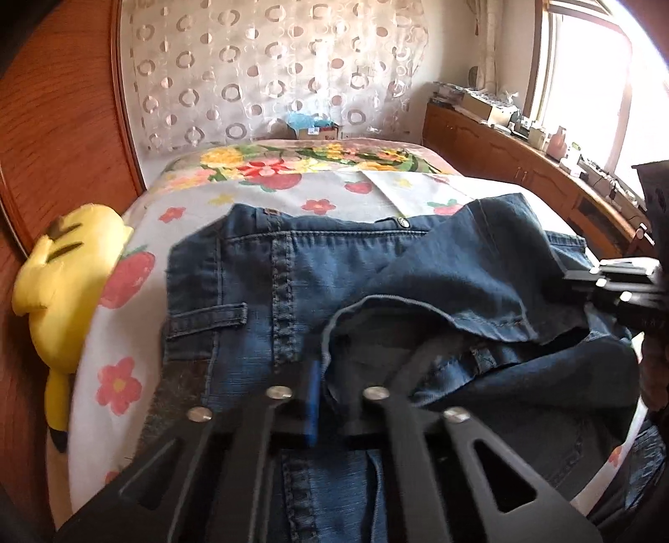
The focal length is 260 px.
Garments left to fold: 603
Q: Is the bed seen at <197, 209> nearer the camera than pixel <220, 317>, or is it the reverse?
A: pixel <220, 317>
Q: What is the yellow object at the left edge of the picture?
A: A plush toy
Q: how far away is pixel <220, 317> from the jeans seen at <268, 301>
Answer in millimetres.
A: 29 mm
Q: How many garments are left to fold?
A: There are 603 garments left to fold.
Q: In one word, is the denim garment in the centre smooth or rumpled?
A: Rumpled
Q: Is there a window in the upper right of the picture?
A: Yes, there is.
